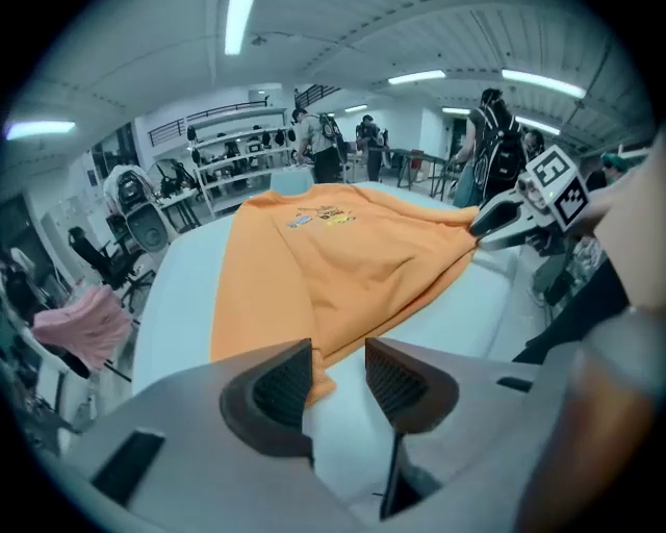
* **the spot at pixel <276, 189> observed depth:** 2.31 m
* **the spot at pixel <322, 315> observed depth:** 0.16 m
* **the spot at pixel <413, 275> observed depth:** 0.18 m
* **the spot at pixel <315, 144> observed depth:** 1.91 m
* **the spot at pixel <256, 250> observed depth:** 0.23 m
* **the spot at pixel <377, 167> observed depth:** 3.05 m
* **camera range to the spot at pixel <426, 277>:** 0.18 m
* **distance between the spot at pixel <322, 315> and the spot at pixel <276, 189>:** 2.66 m
